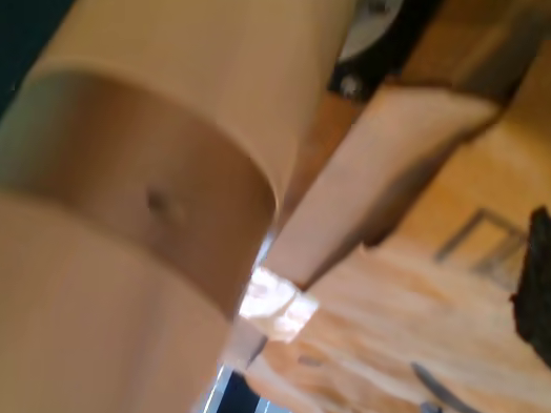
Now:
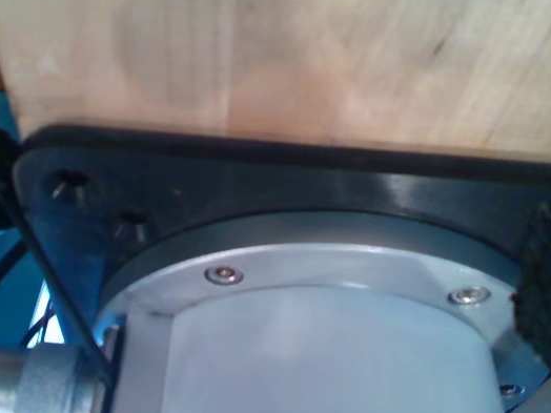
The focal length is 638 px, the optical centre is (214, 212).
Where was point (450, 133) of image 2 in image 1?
out of view
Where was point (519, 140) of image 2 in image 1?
out of view
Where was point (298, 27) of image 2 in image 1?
out of view
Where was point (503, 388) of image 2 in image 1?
[380, 7]
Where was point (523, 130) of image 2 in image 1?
out of view
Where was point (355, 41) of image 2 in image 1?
out of view
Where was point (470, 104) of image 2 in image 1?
out of view
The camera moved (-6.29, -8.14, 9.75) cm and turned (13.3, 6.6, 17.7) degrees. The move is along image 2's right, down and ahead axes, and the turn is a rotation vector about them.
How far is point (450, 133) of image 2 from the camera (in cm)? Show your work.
In image 1: out of view, so can't triangulate
Estimated depth ≈ 12.6 cm
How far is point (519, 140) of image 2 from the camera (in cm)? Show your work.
In image 1: out of view, so can't triangulate
Estimated depth ≈ 12.6 cm
